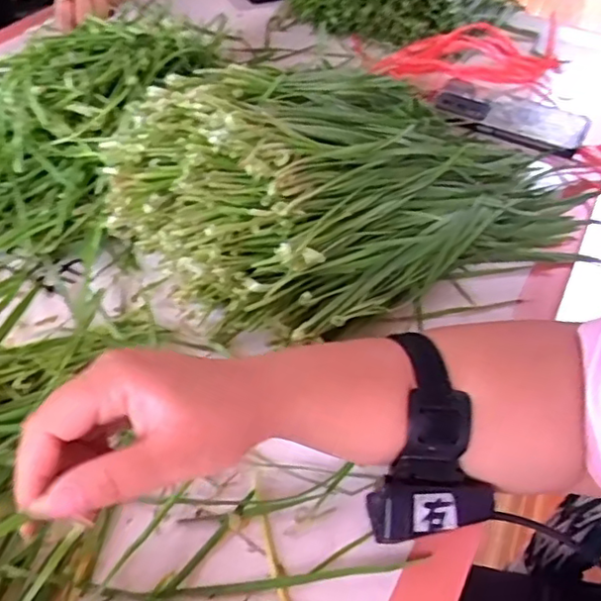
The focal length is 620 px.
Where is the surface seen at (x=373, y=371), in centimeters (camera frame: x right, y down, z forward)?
(4.2, 4.1, 36.1)

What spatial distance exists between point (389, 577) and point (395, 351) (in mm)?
130

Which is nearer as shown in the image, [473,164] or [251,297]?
[251,297]

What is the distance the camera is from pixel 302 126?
0.445 m

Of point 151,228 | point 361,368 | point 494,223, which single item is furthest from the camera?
point 494,223

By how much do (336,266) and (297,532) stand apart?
0.188 metres

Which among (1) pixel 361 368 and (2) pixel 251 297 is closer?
(1) pixel 361 368

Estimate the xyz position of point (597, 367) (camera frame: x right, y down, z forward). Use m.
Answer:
(0.172, 0.039, 0.362)

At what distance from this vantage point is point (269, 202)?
44.1 cm

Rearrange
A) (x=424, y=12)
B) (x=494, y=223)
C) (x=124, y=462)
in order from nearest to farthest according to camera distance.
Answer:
(x=124, y=462) → (x=494, y=223) → (x=424, y=12)

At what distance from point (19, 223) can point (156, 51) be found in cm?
20.2

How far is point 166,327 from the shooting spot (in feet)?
1.597

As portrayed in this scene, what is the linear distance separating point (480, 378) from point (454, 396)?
0.023 meters

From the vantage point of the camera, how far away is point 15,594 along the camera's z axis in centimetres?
33.8

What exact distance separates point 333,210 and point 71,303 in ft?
0.729

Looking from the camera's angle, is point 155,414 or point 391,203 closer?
point 155,414

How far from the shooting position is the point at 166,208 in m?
0.469

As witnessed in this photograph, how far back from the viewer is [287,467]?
40.8cm

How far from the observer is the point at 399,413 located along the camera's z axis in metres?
0.355

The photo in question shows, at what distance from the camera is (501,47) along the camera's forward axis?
77.6 centimetres

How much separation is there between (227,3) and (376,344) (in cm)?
75.6

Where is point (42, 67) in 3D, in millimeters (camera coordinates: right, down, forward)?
(-236, -213, 564)

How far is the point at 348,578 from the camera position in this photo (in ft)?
1.187
